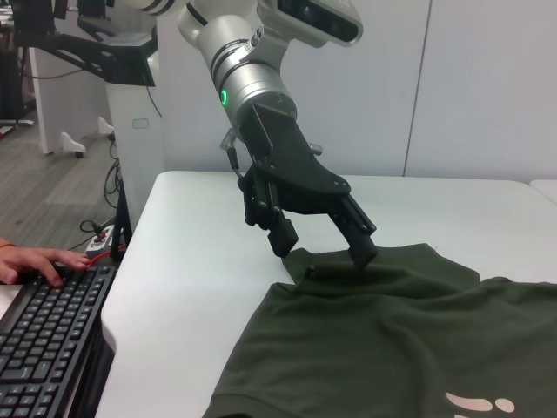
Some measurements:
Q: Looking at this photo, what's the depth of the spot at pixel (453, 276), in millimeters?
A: 538 mm.
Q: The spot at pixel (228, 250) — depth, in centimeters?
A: 58 cm.
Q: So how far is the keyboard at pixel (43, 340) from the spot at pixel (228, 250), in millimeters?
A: 294 mm.
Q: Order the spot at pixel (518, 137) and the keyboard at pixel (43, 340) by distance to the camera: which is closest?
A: The keyboard at pixel (43, 340).
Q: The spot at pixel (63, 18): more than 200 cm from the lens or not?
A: No.
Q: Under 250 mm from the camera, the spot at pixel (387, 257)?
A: No.
